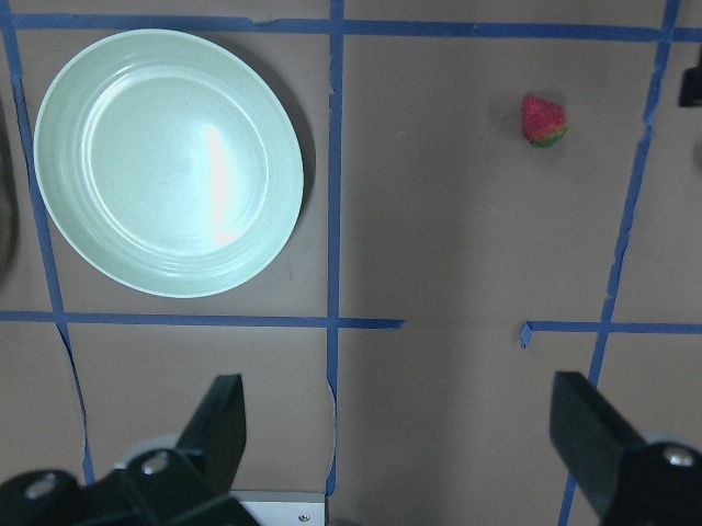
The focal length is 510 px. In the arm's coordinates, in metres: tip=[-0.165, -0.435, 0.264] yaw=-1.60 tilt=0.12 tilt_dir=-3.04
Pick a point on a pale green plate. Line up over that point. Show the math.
Pale green plate: at (169, 163)
Spot straight below the gripper: (375, 203)
Gap right in the picture ~ -0.159 m
Gap up in the picture ~ 0.035 m
Picture right, in the arm's axes = (cos(yaw), sin(yaw)) = (cos(-1.60), sin(-1.60)) = (-0.029, -1.000)
Picture up, in the arm's axes = (-sin(yaw), cos(yaw)) = (1.000, -0.029)
Move = gap right * picture right + gap up * picture up = -0.159 * (-0.029, -1.000) + 0.035 * (1.000, -0.029) = (0.040, 0.158) m
Goal = tip + move = (-0.165, -0.435) + (0.040, 0.158) = (-0.125, -0.277) m
Length of the move = sqrt(0.040**2 + 0.158**2) = 0.163 m
Lined up before the move (within 0.02 m)? 0.163 >= 0.02, so no
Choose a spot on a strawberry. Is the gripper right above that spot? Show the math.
Strawberry: at (544, 125)
Spot straight below the gripper: (375, 203)
Gap right in the picture ~ 0.121 m
Gap up in the picture ~ 0.061 m
Picture right, in the arm's axes = (cos(yaw), sin(yaw)) = (cos(-1.60), sin(-1.60)) = (-0.029, -1.000)
Picture up, in the arm's axes = (-sin(yaw), cos(yaw)) = (1.000, -0.029)
Move = gap right * picture right + gap up * picture up = 0.121 * (-0.029, -1.000) + 0.061 * (1.000, -0.029) = (0.057, -0.123) m
Goal = tip + move = (-0.165, -0.435) + (0.057, -0.123) = (-0.108, -0.558) m
Length of the move = sqrt(0.057**2 + (-0.123)**2) = 0.136 m
Lined up (within 0.02 m)? 0.136 >= 0.02, so no
